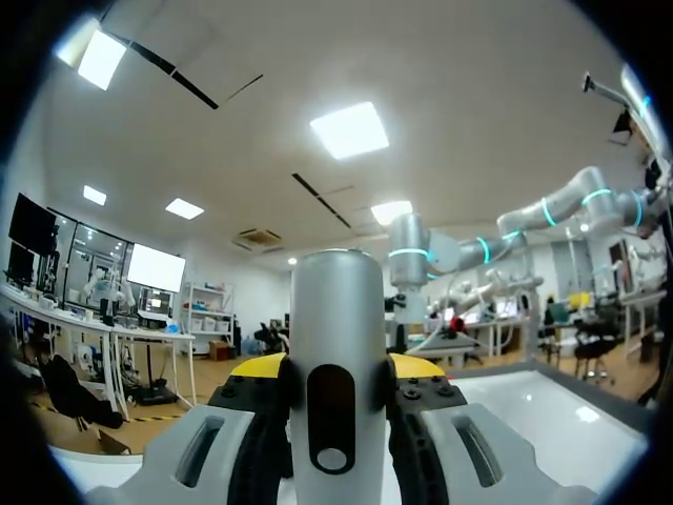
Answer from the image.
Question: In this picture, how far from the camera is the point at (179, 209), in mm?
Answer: It's 2974 mm away.

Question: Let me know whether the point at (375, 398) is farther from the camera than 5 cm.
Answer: yes

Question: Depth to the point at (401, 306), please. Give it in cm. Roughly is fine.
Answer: Roughly 49 cm from the viewpoint.

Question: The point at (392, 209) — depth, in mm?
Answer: Somewhere near 3313 mm.

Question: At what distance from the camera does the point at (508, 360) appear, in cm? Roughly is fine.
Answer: I'd say 283 cm.

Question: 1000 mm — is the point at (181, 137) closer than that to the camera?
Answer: no

